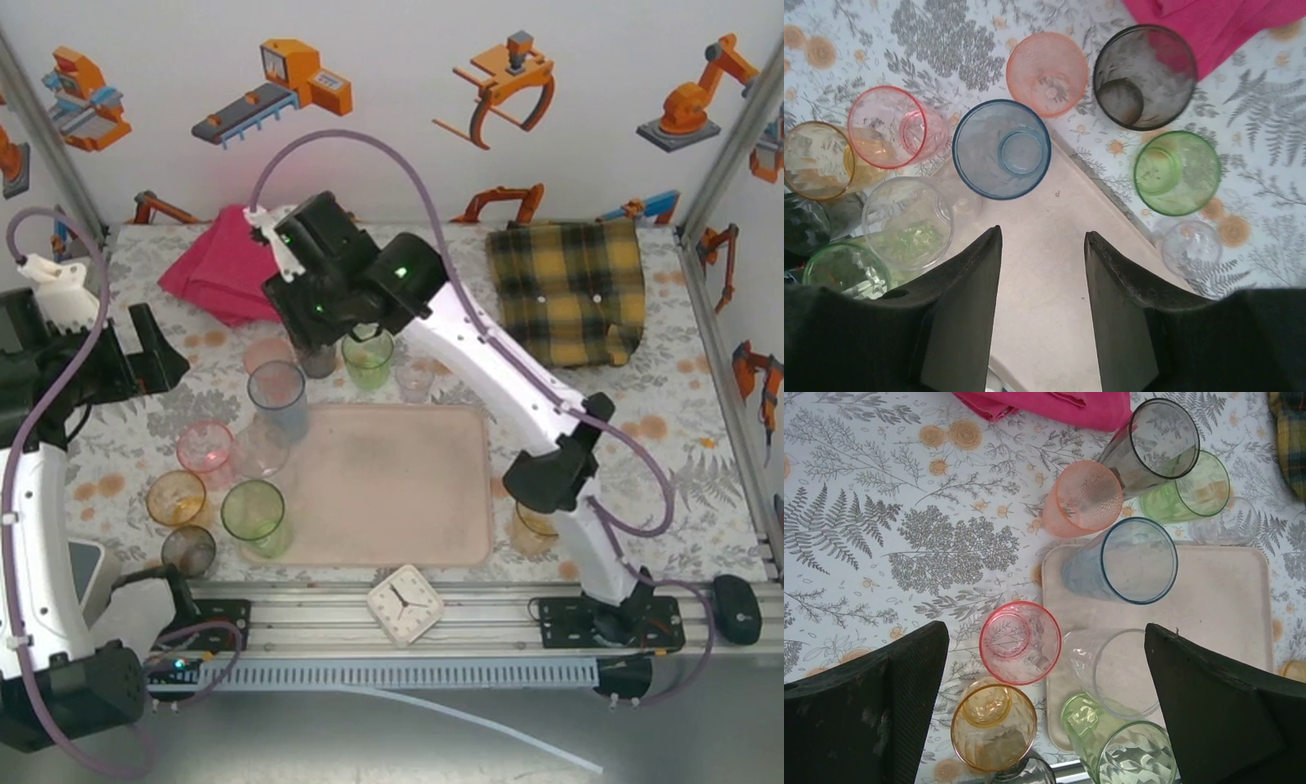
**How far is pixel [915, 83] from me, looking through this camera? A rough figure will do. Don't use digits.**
Forty-one centimetres

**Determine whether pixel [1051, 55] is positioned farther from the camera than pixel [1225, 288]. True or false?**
False

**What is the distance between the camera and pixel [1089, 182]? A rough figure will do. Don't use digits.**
Forty centimetres

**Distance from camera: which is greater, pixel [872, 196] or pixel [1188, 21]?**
Pixel [1188, 21]

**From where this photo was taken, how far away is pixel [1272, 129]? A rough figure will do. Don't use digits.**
Thirty-nine centimetres

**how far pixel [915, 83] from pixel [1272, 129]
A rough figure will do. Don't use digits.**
Forty-five centimetres

